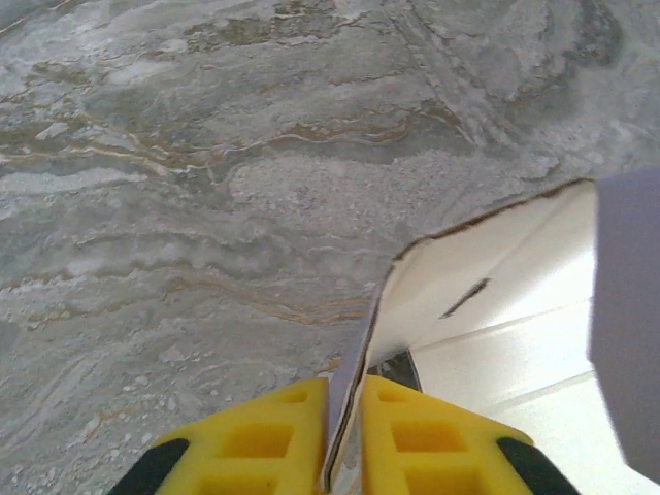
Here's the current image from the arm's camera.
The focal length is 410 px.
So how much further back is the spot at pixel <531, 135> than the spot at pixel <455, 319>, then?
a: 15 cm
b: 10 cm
b: 10 cm
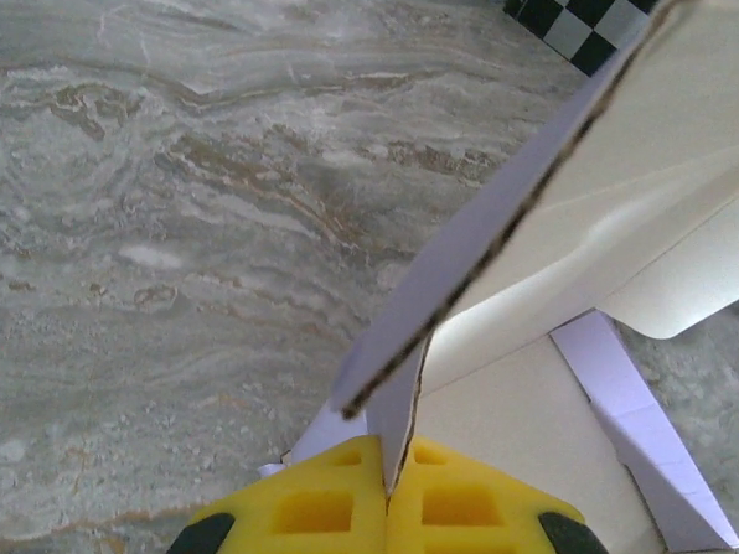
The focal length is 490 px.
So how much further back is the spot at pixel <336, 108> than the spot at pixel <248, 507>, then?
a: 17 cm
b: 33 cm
b: 33 cm
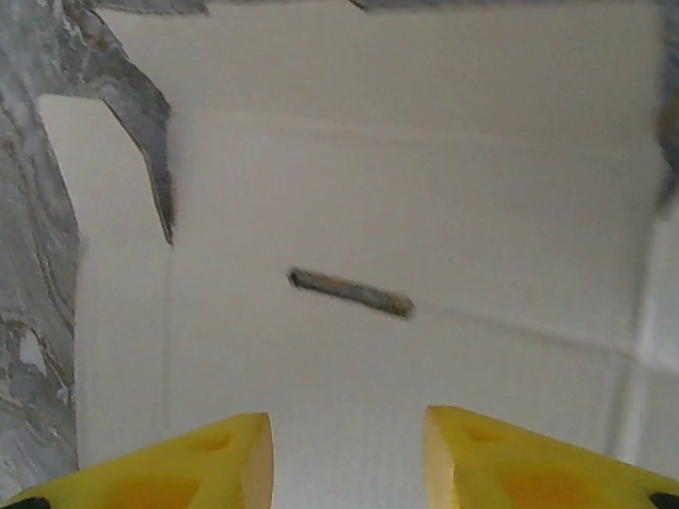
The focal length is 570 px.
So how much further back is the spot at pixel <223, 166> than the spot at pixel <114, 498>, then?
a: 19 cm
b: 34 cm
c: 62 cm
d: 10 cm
d: 10 cm
